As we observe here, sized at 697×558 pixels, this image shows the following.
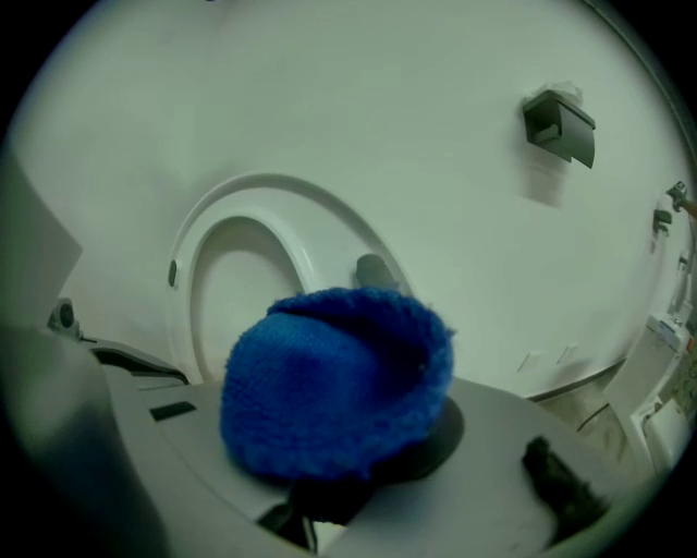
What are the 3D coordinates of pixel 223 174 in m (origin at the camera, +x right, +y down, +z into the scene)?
(-0.398, -0.322, 0.392)

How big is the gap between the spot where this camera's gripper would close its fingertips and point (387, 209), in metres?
0.29

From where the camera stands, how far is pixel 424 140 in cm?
26.3

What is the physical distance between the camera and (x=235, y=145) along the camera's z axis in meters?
0.35

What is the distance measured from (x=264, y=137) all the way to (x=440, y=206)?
476 mm

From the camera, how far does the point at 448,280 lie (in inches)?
11.65

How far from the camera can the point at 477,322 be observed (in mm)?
294

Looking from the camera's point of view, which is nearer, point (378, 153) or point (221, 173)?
point (378, 153)

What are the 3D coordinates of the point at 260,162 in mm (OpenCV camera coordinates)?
(-240, -308, 358)

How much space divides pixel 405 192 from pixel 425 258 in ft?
0.47

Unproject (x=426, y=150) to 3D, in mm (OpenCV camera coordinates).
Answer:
(156, -259, 271)

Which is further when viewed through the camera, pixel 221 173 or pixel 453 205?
pixel 221 173

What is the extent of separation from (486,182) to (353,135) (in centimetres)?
30.1

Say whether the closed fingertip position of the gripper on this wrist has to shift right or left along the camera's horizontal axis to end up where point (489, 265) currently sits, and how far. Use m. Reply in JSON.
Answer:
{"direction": "right", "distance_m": 0.291}

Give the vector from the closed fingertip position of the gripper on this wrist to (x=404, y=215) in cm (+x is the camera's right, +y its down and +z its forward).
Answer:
(11.6, -17.7, 20.3)

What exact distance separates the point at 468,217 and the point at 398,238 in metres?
0.16

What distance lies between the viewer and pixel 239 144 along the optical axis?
0.35 metres

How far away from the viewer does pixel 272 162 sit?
352mm

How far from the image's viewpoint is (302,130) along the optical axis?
12.17 inches

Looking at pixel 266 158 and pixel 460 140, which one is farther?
pixel 266 158

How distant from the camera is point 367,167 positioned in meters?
0.31

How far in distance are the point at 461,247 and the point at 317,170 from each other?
1.158ft

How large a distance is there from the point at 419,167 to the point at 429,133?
0.08m

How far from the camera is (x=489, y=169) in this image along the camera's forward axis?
24.7 cm
